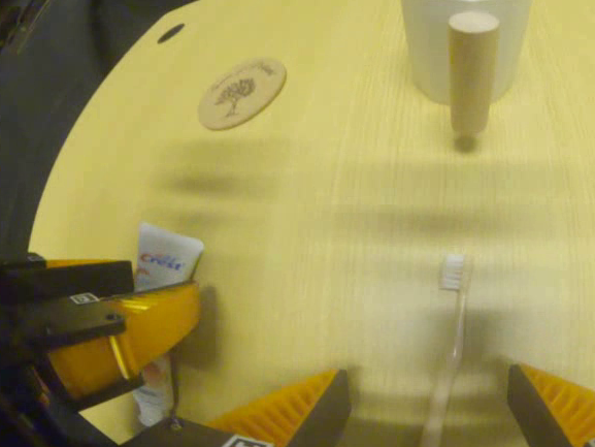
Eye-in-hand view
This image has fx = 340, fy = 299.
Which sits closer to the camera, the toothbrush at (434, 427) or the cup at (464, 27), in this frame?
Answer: I'd say the cup.
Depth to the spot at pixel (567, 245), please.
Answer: Around 13.1 centimetres.
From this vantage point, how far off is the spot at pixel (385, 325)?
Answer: 15.8 centimetres.
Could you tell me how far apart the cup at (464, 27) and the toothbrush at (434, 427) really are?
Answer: Best guess: 19.6 centimetres.
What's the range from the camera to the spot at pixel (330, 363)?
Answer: The camera is 16.3 centimetres from the spot at pixel (330, 363).
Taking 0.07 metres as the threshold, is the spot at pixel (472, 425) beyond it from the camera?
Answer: Yes.
